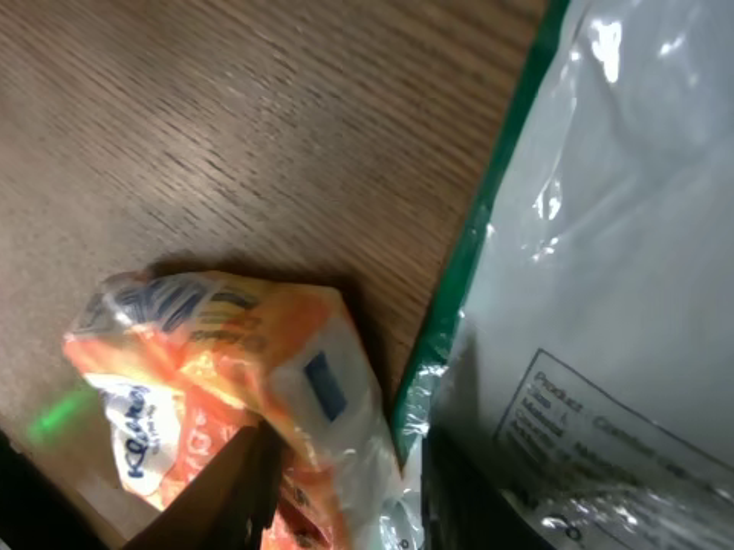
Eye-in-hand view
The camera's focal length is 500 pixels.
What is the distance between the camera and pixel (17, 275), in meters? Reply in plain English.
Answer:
The camera is separated from pixel (17, 275) by 0.163 meters.
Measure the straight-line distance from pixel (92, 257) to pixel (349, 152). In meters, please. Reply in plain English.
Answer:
Between pixel (92, 257) and pixel (349, 152), the distance is 0.092 meters.
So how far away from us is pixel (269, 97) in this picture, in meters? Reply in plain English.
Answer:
From the viewpoint of this photo, pixel (269, 97) is 0.081 meters away.
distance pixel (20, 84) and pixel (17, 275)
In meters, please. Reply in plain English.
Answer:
The 3D distance between pixel (20, 84) and pixel (17, 275) comes to 0.076 meters.
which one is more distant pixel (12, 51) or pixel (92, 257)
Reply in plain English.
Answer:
Between pixel (12, 51) and pixel (92, 257), the object deeper in the scene is pixel (92, 257).
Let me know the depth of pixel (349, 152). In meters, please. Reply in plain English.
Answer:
The z-distance from the camera to pixel (349, 152) is 0.079 meters.
